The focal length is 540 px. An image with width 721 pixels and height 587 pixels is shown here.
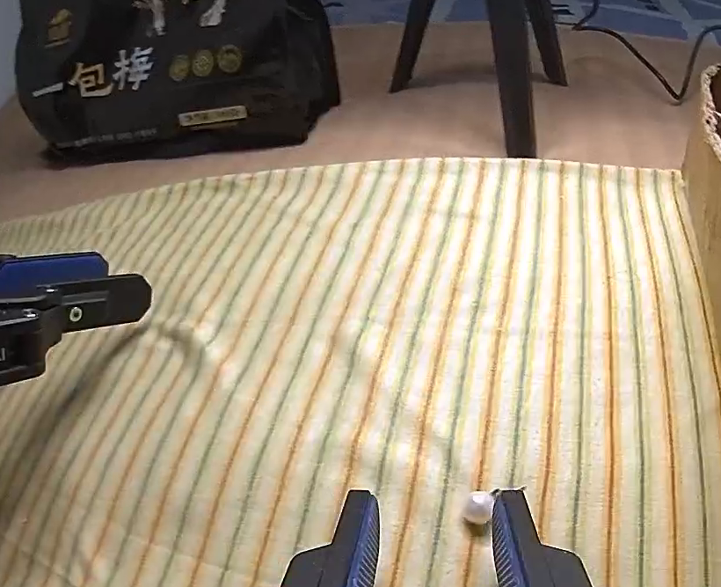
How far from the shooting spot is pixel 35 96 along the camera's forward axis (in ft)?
1.086

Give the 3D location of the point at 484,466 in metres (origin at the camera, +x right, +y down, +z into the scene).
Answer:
(0.034, 0.048, 0.142)

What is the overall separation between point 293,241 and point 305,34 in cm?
13.8

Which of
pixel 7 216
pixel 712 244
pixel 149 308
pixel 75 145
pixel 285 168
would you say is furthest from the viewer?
pixel 75 145

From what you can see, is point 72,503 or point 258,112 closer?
point 72,503

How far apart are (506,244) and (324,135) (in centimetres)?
14.7

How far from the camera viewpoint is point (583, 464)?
136mm

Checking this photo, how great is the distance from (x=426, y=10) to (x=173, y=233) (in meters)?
0.200

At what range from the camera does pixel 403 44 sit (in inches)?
12.89

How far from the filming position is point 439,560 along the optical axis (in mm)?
124

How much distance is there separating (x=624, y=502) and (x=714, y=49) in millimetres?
448

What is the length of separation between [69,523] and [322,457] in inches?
3.57

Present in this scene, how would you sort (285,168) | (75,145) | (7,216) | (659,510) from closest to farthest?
(659,510), (285,168), (7,216), (75,145)

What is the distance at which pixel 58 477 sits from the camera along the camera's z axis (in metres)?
0.163

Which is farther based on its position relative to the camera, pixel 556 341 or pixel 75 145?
pixel 75 145

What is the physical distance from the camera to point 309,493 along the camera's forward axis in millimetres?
145

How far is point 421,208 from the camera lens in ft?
0.759

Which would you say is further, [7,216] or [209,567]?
[7,216]

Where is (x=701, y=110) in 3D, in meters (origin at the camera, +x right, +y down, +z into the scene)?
(0.119, -0.071, 0.160)

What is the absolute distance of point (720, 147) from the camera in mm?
131

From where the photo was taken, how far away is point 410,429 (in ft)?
0.507

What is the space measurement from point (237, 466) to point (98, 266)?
0.386ft

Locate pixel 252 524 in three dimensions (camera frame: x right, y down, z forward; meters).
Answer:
(-0.032, 0.064, 0.140)
